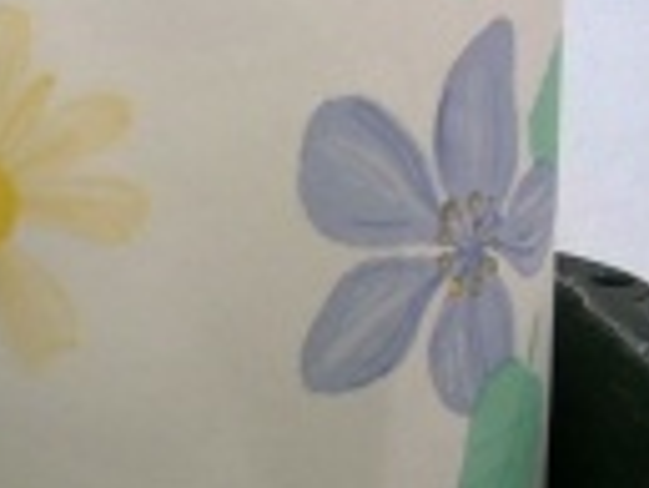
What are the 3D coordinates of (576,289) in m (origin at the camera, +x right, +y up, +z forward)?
(0.022, -0.004, 0.104)

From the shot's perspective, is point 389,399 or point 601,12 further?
point 601,12

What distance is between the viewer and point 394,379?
0.079 meters

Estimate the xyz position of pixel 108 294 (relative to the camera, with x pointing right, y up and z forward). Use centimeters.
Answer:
(-1.5, -0.3, 7.3)

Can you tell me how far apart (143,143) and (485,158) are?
2.5 cm

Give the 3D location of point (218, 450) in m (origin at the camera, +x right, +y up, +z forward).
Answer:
(-0.007, -0.014, 0.075)

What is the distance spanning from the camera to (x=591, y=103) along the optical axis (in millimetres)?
291

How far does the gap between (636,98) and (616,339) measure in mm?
206

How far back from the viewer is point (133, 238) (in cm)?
7.3

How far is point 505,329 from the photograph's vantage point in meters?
0.086

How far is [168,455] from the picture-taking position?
0.074 meters

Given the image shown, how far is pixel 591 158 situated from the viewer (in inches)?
10.73

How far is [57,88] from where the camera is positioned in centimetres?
7.1

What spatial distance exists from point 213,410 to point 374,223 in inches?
0.66

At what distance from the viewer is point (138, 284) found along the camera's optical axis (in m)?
0.073

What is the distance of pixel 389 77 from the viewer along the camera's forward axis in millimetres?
77

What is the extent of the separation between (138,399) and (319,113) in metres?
0.022

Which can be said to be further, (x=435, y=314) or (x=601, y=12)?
(x=601, y=12)

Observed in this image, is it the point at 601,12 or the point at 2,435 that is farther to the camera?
the point at 601,12

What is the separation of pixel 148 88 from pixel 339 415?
1.02 inches
